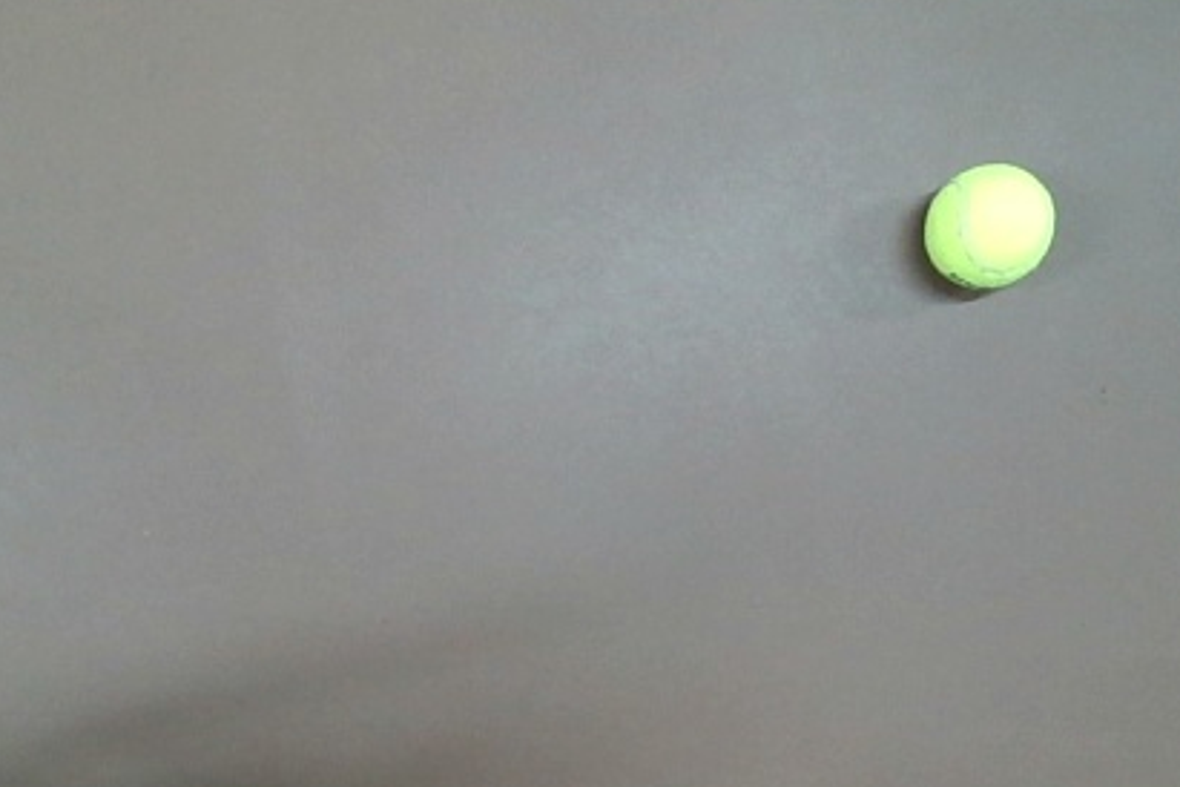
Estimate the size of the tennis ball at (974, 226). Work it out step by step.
Actual span ≈ 6.4 cm
Edges: (925, 226), (1052, 226)
Span in the image = 1052 − 925 = 127 px
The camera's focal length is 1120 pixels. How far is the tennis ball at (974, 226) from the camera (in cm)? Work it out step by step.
Depth = focal length × actual span ÷ span in the image = 1120 × 6.4 ÷ 127 = 56.4 cm
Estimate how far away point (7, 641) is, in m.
0.68
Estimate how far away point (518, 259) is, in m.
0.64
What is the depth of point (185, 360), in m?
0.65
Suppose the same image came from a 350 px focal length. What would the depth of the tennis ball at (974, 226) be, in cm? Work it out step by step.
Depth = focal length × actual span ÷ span in the image = 350 × 6.4 ÷ 127 = 17.6 cm
